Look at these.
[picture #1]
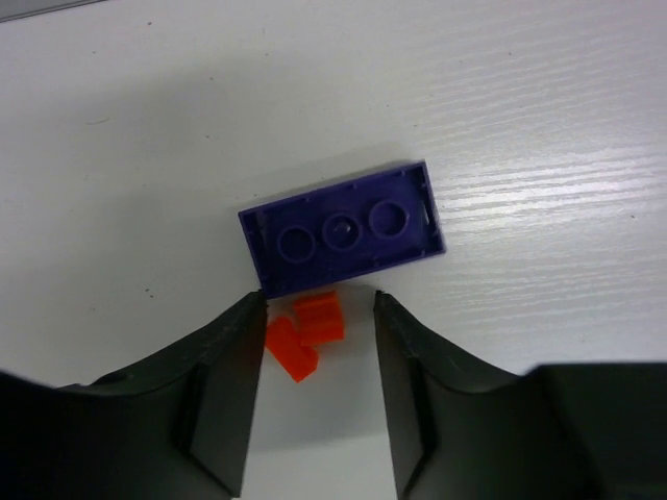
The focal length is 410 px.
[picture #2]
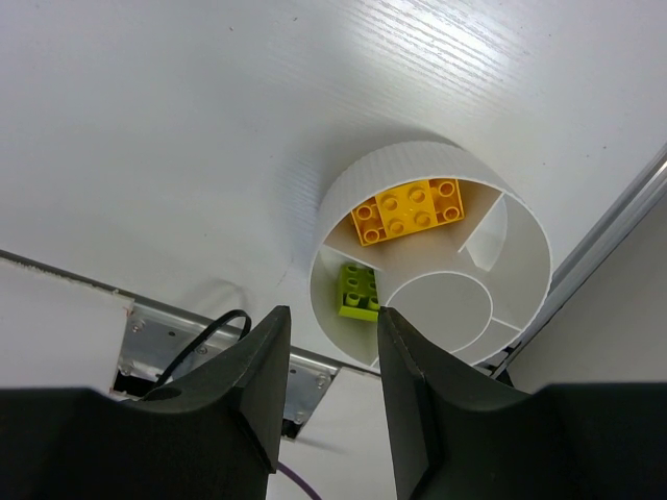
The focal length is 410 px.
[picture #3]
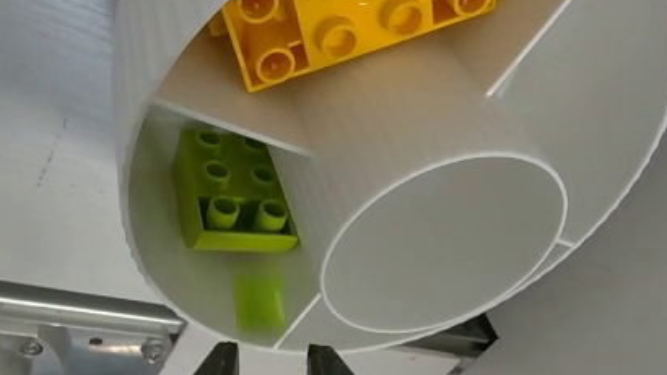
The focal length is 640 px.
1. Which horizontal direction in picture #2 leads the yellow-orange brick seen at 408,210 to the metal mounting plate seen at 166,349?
Left.
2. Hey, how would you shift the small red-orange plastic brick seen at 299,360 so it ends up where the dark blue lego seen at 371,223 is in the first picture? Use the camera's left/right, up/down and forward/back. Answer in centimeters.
3 centimetres right, 5 centimetres up, 1 centimetre back.
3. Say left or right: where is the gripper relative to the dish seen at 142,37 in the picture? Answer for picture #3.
Right.
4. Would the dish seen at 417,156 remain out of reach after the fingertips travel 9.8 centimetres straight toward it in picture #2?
Yep.
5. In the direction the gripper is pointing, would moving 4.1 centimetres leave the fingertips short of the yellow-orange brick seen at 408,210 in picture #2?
Yep.
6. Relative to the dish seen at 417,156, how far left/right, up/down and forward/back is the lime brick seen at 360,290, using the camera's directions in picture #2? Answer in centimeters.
3 centimetres left, 8 centimetres down, 5 centimetres forward.
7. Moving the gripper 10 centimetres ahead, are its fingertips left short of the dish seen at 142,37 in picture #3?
Nope.
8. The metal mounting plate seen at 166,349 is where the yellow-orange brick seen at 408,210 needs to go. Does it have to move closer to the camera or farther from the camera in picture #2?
Farther.
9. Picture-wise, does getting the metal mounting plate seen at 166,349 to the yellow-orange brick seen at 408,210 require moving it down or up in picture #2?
Up.
